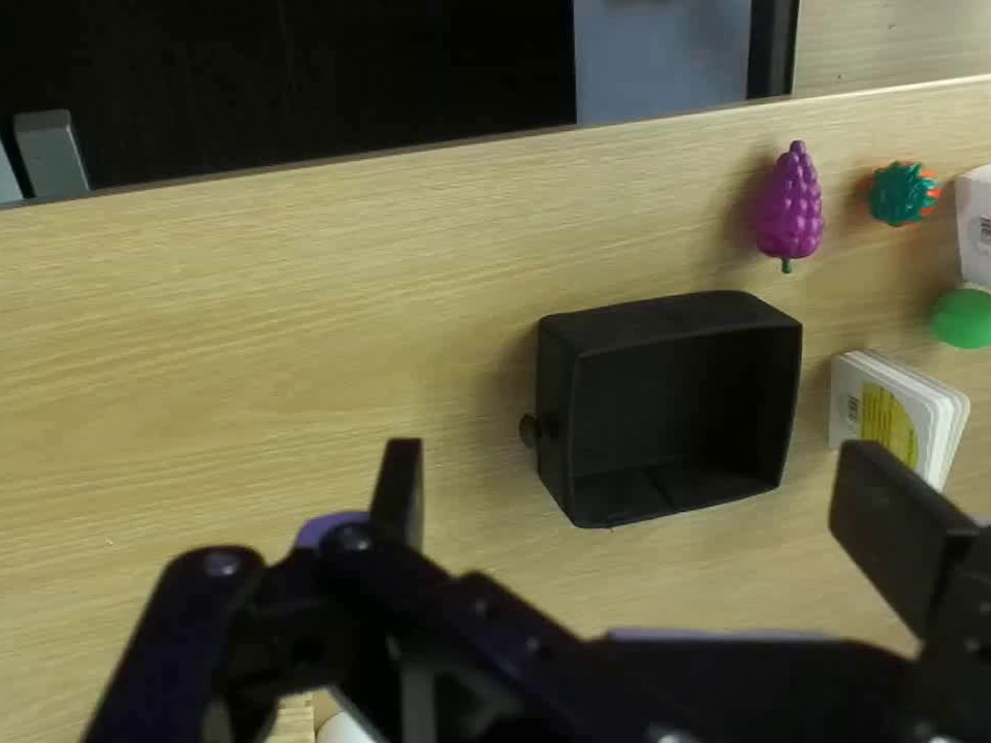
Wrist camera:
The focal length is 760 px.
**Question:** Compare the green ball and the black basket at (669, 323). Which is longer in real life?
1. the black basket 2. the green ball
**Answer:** 1

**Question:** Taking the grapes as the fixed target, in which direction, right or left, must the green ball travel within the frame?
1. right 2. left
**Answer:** 2

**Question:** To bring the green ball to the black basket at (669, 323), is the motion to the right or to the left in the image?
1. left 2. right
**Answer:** 1

